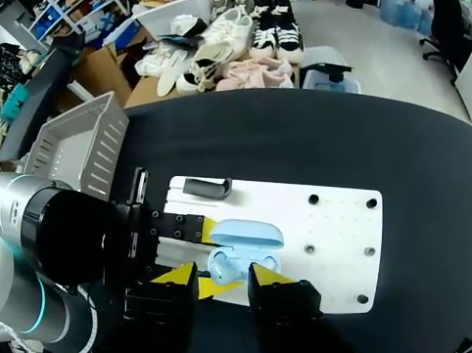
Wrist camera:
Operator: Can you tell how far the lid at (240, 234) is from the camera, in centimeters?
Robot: 12.3 centimeters
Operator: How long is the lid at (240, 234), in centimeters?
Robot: 4.4 centimeters
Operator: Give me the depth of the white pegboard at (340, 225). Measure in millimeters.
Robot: 220 millimeters
